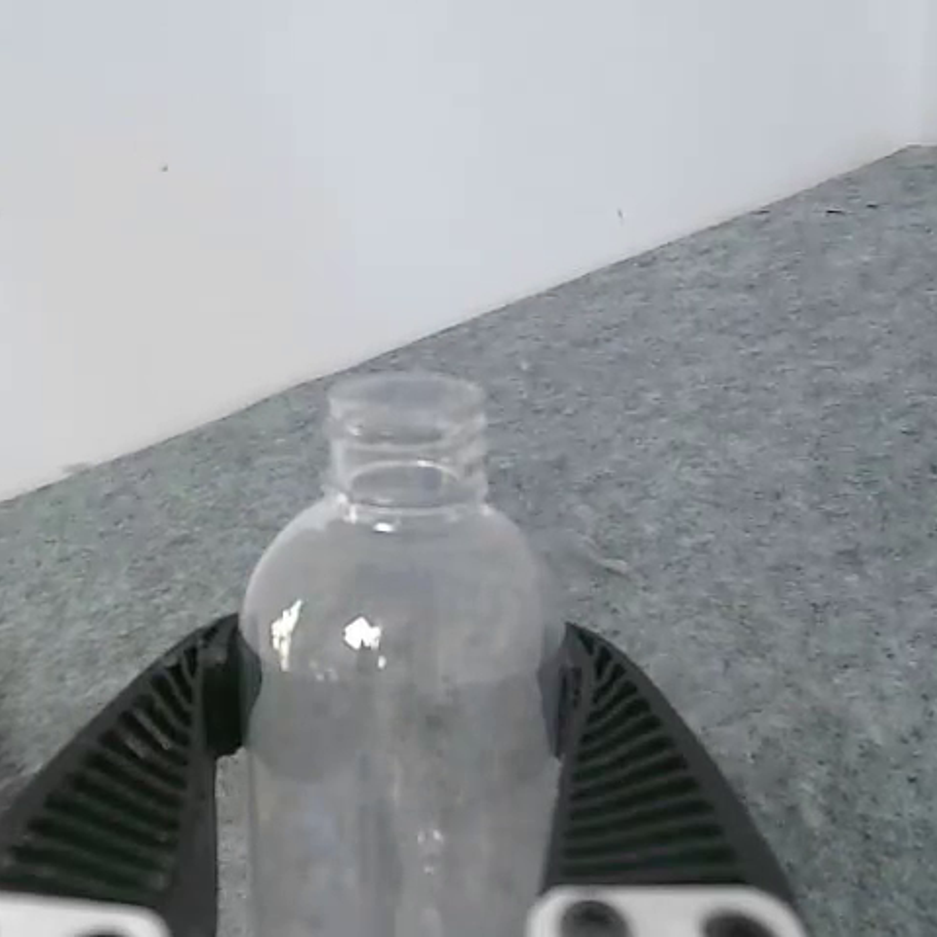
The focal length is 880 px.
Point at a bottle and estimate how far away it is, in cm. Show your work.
Pixel: (401, 633)
Edges: (250, 654), (557, 654)
Apparent size = 557 − 250 = 307 px
Physical size ≈ 4.1 cm
Distance = focal length × physical size ÷ apparent size = 880 × 4.1 ÷ 307 = 11.8 cm
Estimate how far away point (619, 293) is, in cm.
49.2
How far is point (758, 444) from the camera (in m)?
0.360
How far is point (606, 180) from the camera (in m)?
0.501
